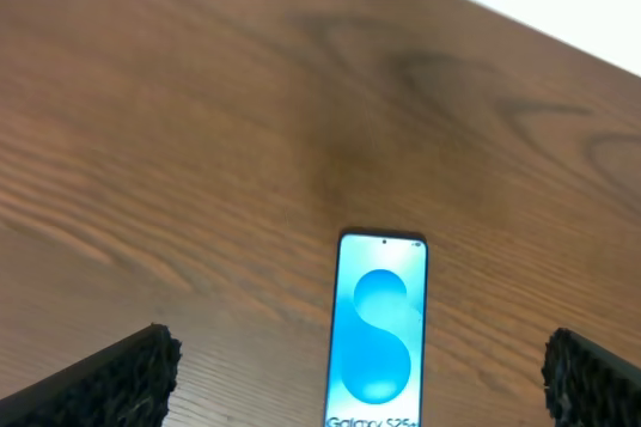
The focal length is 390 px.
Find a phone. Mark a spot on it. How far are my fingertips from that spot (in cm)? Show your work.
Where the fingertips would meet: at (360, 349), depth ≈ 9.5 cm
Phone: at (376, 368), depth ≈ 29.9 cm
Forward = object depth − fingertip depth = 29.9 − 9.5 = 20.4 cm
Right of the fingertips ≈ 1.0 cm
Down from the fingertips ≈ 8.7 cm
Total distance = √(forward² + right² + down²) = √(20.4² + 1.0² + 8.7²) = 22.2 cm
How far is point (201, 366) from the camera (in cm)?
28.4
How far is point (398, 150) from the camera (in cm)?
34.4
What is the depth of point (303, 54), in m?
0.343
